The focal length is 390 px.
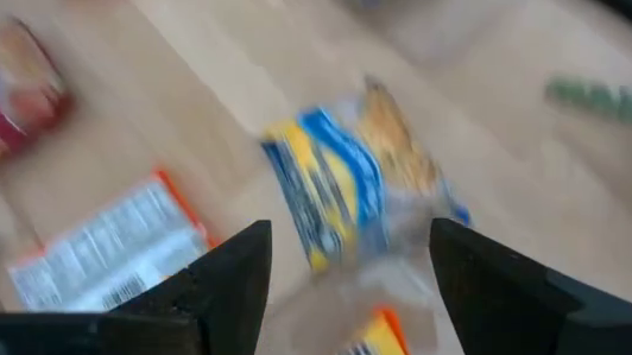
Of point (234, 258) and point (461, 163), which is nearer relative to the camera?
point (234, 258)

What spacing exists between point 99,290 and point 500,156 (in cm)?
30.0

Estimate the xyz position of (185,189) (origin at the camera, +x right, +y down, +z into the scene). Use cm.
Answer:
(-10.4, 0.9, 30.8)

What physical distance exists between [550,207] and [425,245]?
0.09 m

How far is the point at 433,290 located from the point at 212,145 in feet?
0.67

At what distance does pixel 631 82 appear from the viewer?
29.8 centimetres

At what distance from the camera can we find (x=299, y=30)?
13.53 inches

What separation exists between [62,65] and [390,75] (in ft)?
1.00

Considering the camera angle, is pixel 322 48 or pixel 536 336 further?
pixel 322 48

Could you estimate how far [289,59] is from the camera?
0.34 metres

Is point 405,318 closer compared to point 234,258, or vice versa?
point 234,258

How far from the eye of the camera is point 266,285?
97 mm

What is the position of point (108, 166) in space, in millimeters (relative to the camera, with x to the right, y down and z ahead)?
(-174, -9, 320)

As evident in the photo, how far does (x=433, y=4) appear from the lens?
0.34 meters

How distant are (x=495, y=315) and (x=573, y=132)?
0.907 feet

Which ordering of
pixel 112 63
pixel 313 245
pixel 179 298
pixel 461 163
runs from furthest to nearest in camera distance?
pixel 112 63 → pixel 461 163 → pixel 313 245 → pixel 179 298

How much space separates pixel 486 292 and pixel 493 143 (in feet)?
0.80

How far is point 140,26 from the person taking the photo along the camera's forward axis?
0.36m

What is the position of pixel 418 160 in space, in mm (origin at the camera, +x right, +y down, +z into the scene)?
(70, -12, 263)

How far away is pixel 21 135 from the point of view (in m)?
0.31

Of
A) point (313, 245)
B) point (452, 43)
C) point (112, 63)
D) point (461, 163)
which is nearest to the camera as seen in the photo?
point (313, 245)

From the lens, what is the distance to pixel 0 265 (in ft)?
0.99

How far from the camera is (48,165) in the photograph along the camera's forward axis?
32.6 centimetres
